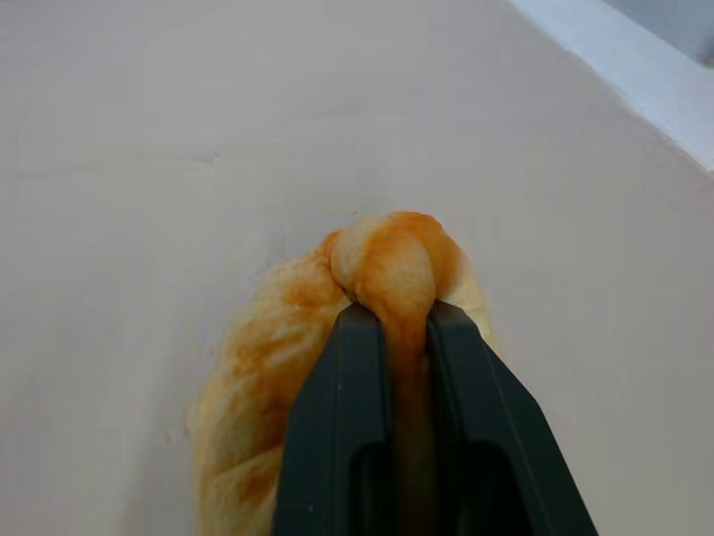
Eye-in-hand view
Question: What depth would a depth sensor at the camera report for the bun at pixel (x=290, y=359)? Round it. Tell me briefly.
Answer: Roughly 9 centimeters from the viewpoint.

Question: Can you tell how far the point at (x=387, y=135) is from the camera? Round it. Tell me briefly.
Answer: Somewhere near 22 centimeters.

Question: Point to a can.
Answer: The camera can't see the can from here.

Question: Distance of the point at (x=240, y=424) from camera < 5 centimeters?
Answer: No.

